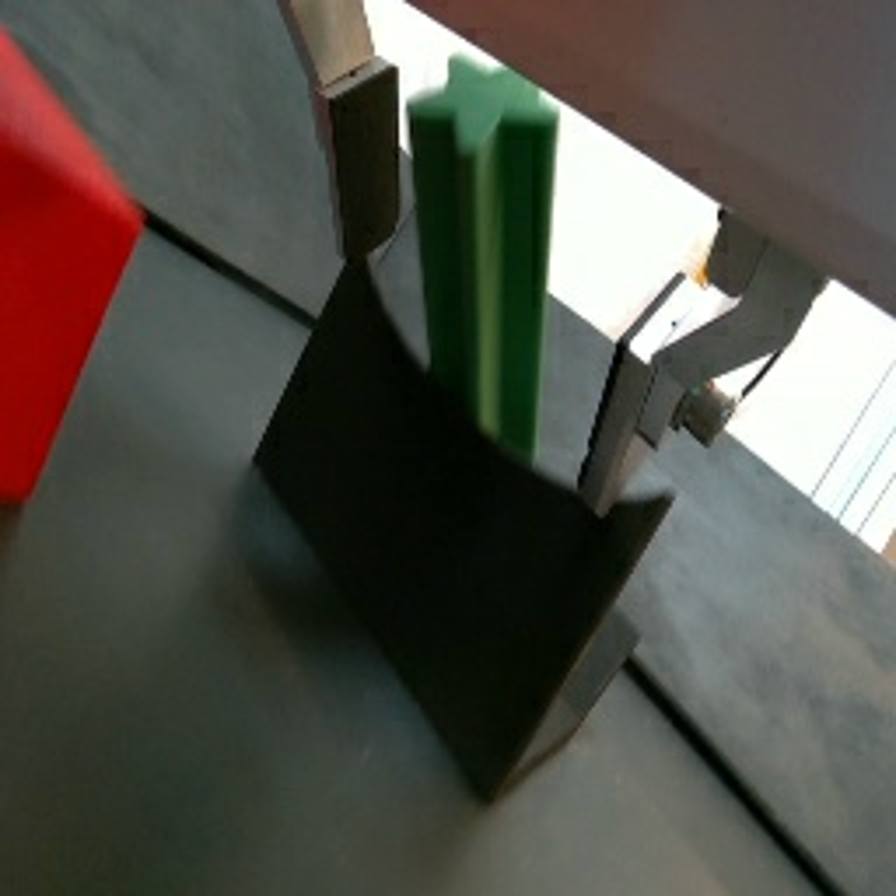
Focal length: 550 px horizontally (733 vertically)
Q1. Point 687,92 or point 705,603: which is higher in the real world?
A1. point 687,92

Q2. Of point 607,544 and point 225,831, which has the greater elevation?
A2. point 607,544

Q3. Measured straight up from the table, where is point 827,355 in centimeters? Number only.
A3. 25.1

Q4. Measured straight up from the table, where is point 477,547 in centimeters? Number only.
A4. 3.6

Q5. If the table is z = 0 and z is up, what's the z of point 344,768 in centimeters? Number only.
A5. 0.0

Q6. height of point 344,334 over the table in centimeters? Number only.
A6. 4.7

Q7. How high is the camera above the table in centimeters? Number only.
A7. 6.9

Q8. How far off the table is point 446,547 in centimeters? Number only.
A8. 3.0

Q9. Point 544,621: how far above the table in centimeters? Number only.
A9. 3.7

